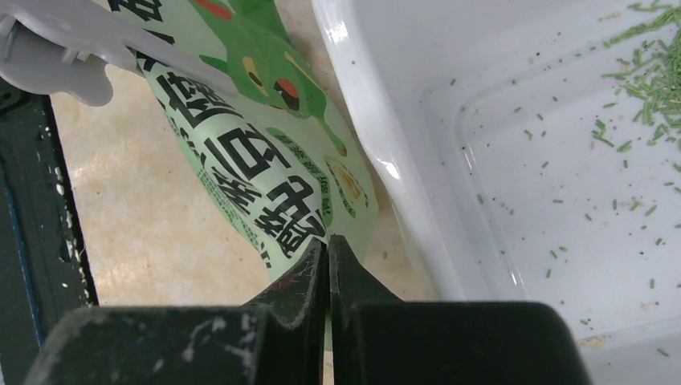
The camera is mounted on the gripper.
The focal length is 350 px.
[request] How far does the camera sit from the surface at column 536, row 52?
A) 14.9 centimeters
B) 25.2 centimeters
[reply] B
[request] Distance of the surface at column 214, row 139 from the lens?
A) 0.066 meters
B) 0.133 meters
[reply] B
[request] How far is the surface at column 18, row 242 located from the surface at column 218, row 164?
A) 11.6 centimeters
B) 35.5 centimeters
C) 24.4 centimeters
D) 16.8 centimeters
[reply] B
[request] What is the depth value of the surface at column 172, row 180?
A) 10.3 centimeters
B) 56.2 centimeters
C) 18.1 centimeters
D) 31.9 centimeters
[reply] D
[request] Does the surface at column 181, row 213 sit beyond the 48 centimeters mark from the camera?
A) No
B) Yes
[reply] A
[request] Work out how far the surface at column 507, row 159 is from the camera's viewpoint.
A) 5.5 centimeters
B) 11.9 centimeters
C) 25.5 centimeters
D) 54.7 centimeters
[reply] C
